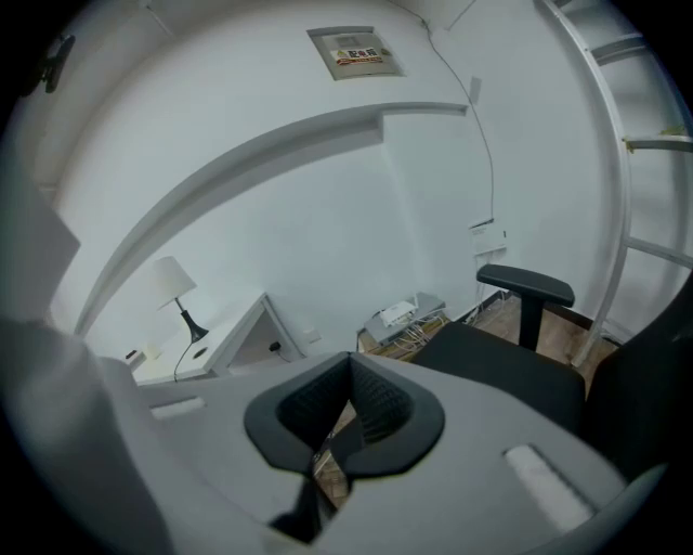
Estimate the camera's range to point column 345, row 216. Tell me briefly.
Point column 345, row 216 has a depth from the camera of 0.831 metres.
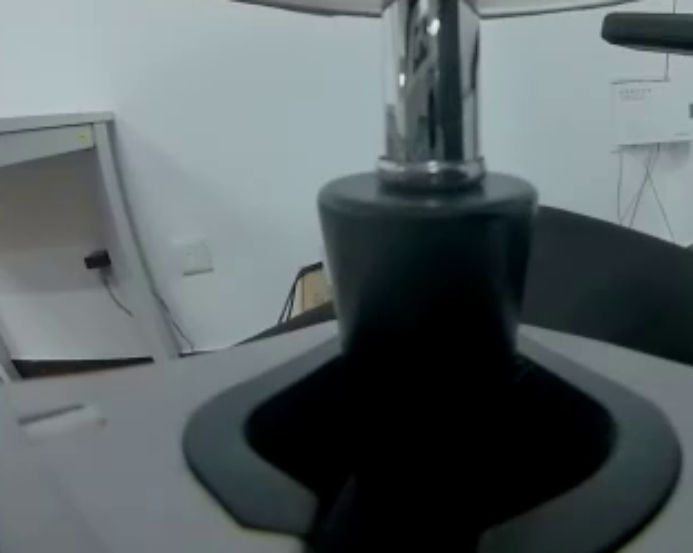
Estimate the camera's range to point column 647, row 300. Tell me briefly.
Point column 647, row 300 has a depth from the camera of 0.159 metres.
